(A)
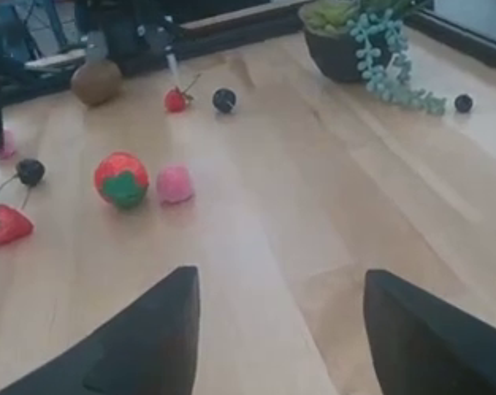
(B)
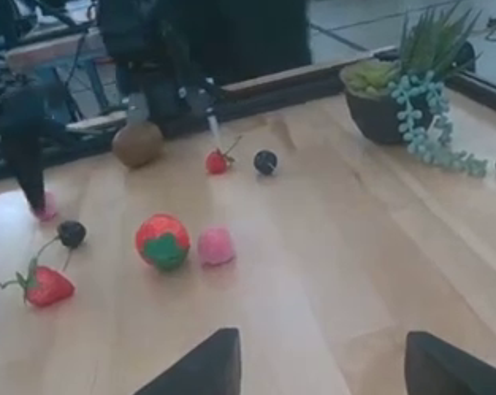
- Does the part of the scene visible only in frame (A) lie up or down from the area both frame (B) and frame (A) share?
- Down.
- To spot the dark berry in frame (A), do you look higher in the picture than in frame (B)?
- Yes.
